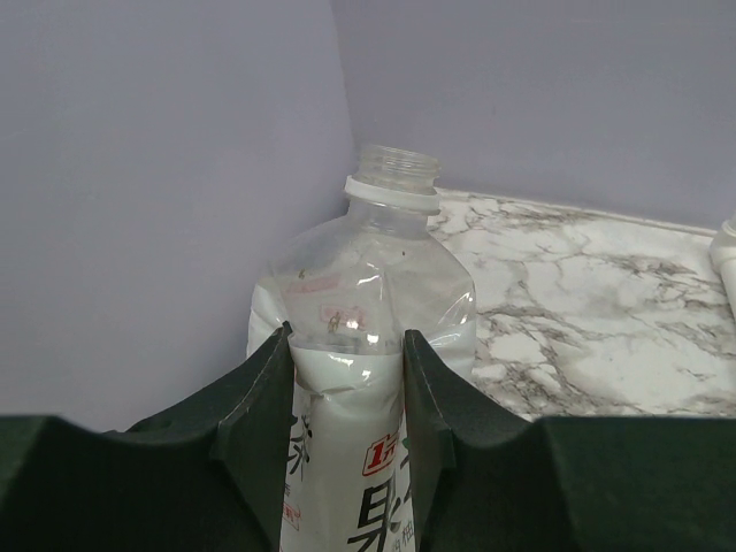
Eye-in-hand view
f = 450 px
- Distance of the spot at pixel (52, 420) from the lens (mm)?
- 38 mm
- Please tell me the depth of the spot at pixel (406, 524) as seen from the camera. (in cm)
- 15.0 cm
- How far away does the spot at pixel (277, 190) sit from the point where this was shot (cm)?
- 55.0 cm
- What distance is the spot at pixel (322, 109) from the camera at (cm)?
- 60.8 cm
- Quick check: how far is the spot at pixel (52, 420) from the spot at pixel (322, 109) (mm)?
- 621 mm
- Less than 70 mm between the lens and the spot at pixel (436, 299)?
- no
